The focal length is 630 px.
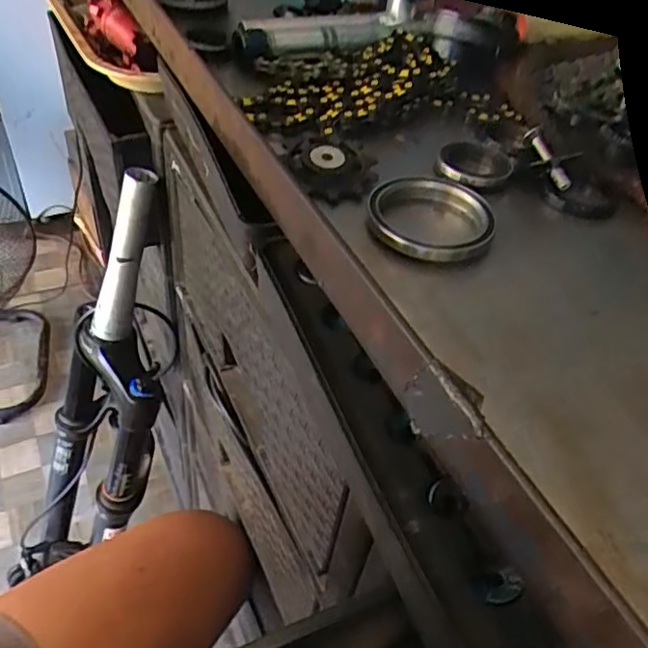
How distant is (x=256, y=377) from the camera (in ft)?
1.421

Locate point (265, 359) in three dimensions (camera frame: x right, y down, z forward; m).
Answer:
(-0.038, 0.023, 0.413)

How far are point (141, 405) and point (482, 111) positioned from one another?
1.456 ft

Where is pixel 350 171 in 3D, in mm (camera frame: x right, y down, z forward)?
(11, -65, 266)

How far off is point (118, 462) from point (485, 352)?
559 mm

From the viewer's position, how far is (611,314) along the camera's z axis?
0.227m

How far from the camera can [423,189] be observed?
10.10 inches

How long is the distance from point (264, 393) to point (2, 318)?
1140 mm

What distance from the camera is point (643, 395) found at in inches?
7.88

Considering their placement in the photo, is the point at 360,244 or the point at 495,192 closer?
the point at 360,244

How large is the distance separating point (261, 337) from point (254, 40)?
178mm

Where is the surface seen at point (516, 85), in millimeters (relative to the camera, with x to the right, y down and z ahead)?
(106, -131, 343)

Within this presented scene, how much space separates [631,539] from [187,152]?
40.7 centimetres

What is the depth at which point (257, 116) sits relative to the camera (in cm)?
29.2

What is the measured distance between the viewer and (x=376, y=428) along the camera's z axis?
271mm

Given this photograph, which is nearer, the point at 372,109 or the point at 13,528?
the point at 372,109

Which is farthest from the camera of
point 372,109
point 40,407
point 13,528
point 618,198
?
point 40,407

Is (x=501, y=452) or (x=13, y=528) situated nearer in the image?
(x=501, y=452)

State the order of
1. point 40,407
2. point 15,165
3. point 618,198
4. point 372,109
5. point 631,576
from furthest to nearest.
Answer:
point 15,165 → point 40,407 → point 372,109 → point 618,198 → point 631,576

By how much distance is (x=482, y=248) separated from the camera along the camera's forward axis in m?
0.240

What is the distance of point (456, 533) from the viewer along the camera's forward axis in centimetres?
24.5

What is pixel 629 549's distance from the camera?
0.160m

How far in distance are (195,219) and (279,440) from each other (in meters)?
0.197
